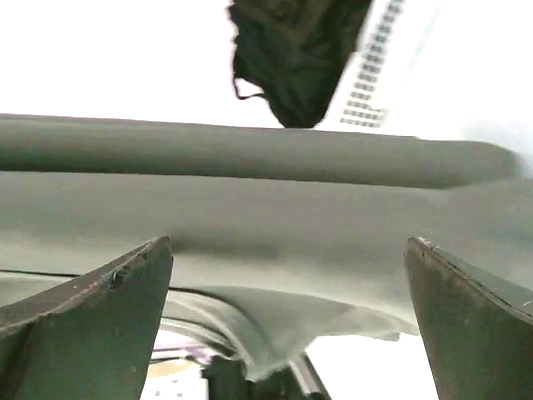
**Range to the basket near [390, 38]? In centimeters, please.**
43.0 centimetres

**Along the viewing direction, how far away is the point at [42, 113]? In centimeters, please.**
63.9 centimetres

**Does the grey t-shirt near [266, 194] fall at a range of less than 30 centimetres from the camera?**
yes

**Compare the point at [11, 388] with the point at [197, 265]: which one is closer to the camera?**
the point at [11, 388]

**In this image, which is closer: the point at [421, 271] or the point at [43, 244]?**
the point at [421, 271]

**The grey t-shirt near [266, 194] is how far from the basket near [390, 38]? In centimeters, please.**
32.9 centimetres

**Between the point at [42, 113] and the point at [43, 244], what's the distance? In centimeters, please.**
56.4 centimetres

